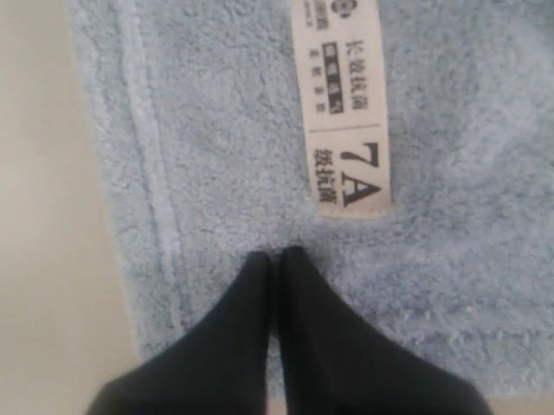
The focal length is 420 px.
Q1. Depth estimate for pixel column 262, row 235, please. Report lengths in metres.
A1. Maybe 0.119 m.

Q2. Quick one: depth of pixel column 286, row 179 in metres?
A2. The camera is 0.114 m from pixel column 286, row 179.

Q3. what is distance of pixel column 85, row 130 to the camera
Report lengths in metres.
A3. Close to 0.130 m.

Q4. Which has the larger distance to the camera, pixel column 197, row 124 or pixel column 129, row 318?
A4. My answer is pixel column 129, row 318.

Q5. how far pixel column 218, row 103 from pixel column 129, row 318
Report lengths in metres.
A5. Roughly 0.077 m in a straight line.

